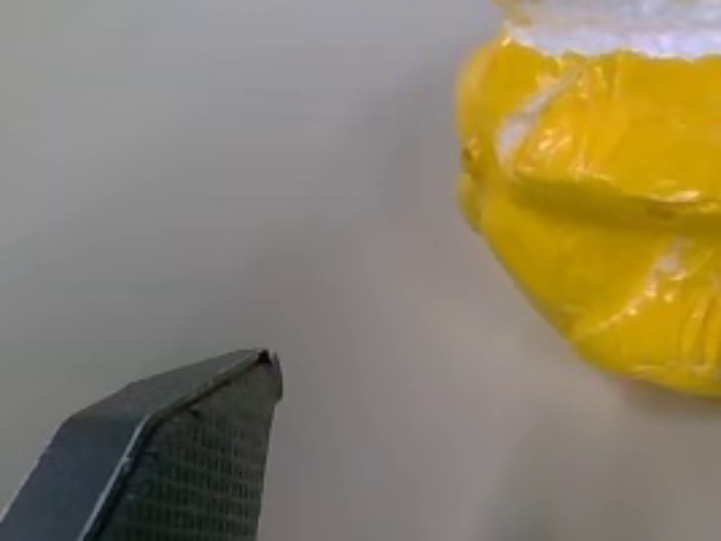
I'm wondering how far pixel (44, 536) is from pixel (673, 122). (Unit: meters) 0.093 meters
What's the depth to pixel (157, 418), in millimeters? 78 millimeters
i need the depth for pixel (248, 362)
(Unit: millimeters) 96 millimeters
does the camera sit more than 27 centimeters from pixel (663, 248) No
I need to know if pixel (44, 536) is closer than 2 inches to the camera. No
